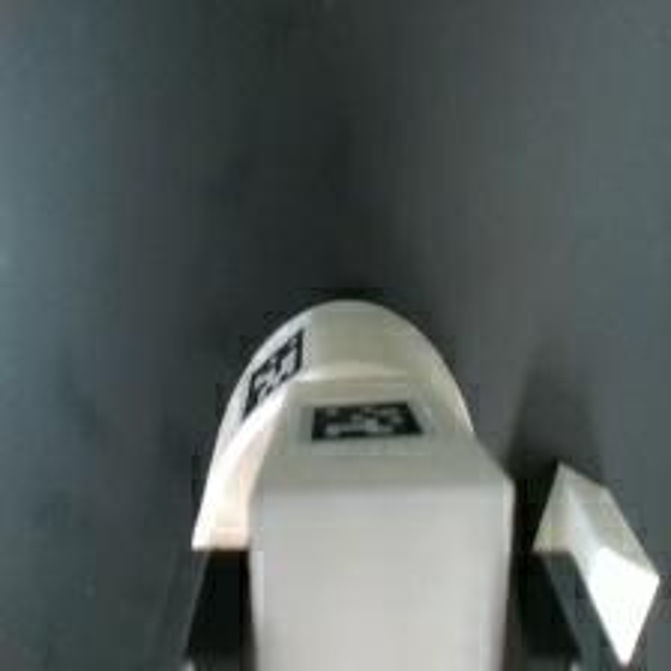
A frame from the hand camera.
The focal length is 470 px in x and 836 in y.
Which of the two, the surface at [82, 609] or the surface at [462, 73], is further from the camera? Answer: Checking the surface at [82, 609] against the surface at [462, 73], the farther from the camera turns out to be the surface at [82, 609].
Depth of the surface at [612, 543] from the viewer? Answer: Relative to the camera, the surface at [612, 543] sits at a depth of 0.146 m.
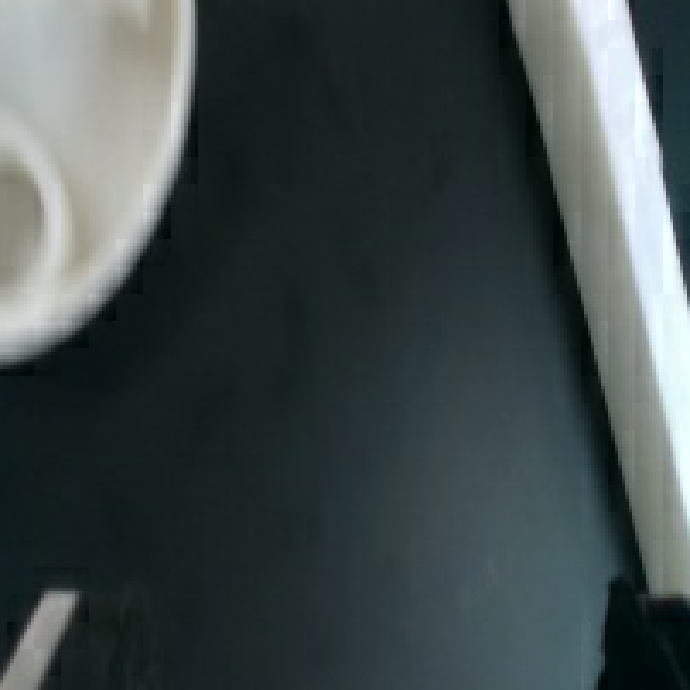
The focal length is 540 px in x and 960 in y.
Which of the two, the surface at [169, 233] or the surface at [367, 415], is further from the camera? Answer: Checking the surface at [169, 233] against the surface at [367, 415], the farther from the camera turns out to be the surface at [367, 415].
Depth of the surface at [343, 411] from the viewer? Answer: Relative to the camera, the surface at [343, 411] sits at a depth of 0.192 m.
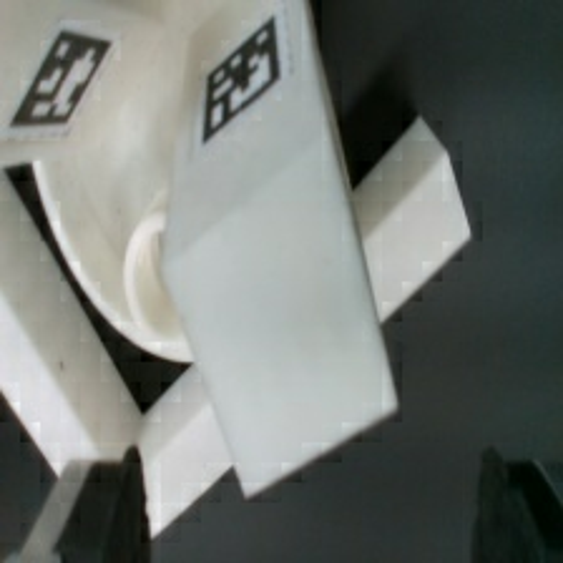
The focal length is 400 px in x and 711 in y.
Which of the two, the surface at [280, 338] or the surface at [471, 235], is further from the camera? Answer: Checking the surface at [280, 338] against the surface at [471, 235], the farther from the camera turns out to be the surface at [471, 235].
Depth of the surface at [373, 84] from the viewer? Answer: Relative to the camera, the surface at [373, 84] sits at a depth of 0.160 m.
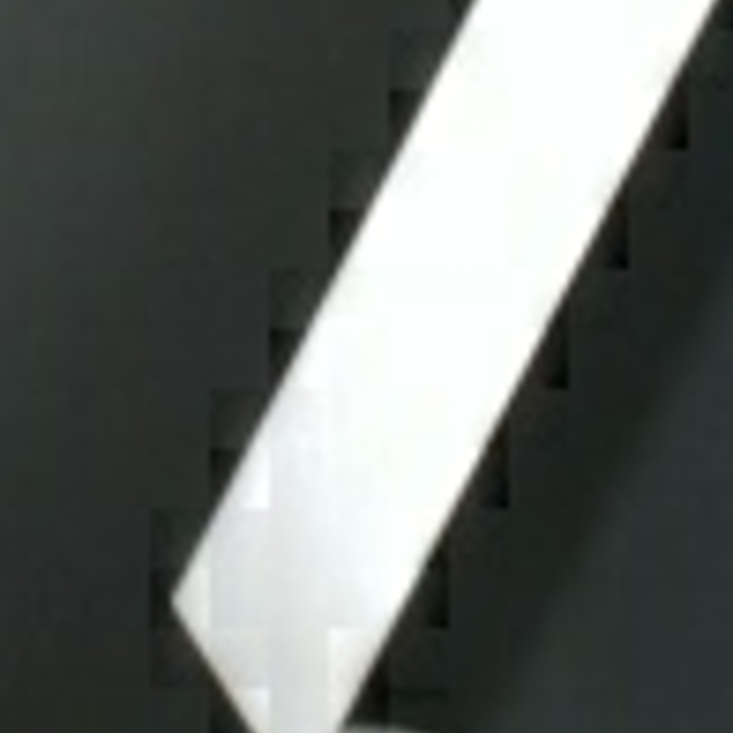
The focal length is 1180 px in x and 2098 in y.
Which of the two, the surface at [123, 33] or the surface at [527, 340], is further from the camera? Answer: Checking the surface at [123, 33] against the surface at [527, 340], the farther from the camera turns out to be the surface at [123, 33].
Depth of the surface at [489, 370] from the viewer? Answer: Relative to the camera, the surface at [489, 370] sits at a depth of 0.135 m.
